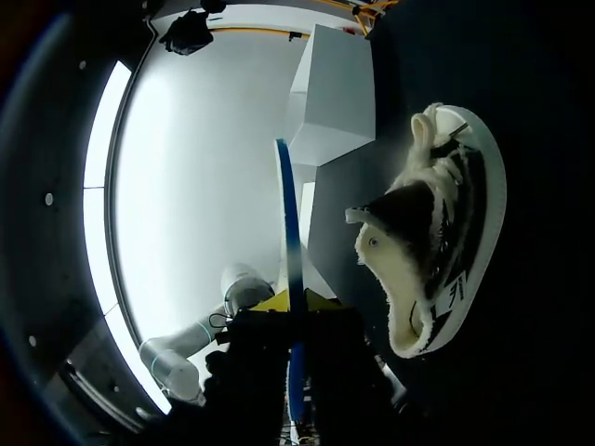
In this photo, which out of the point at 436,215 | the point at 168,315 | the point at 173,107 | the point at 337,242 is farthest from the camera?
the point at 168,315

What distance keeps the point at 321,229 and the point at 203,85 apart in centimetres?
168.6

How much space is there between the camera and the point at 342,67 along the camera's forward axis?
0.30 metres

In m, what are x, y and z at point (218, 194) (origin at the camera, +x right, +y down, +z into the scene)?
(-0.651, -0.216, 1.475)

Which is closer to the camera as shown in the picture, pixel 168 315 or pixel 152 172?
pixel 152 172

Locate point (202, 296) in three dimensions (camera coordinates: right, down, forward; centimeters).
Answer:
(-89.2, 69.1, 153.7)

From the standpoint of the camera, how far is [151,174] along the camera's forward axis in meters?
1.32

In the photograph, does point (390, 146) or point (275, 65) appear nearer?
point (390, 146)

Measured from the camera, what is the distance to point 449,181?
103 mm

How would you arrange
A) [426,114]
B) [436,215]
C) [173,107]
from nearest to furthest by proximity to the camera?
[436,215] < [426,114] < [173,107]

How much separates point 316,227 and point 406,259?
0.58m

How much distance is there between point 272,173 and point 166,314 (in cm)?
172.4

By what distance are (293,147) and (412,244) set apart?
0.42 meters

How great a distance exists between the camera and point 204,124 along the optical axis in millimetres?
1356

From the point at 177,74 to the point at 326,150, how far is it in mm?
1900

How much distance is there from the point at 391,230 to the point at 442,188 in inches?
2.01

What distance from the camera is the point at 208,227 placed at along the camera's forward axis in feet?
4.89

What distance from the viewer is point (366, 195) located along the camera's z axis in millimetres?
360

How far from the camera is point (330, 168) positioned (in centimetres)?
56.9

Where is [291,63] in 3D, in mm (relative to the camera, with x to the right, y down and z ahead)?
(-77, -1472, 1386)

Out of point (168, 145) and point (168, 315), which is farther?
point (168, 315)

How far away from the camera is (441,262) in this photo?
0.10 m

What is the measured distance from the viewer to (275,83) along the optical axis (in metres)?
1.40
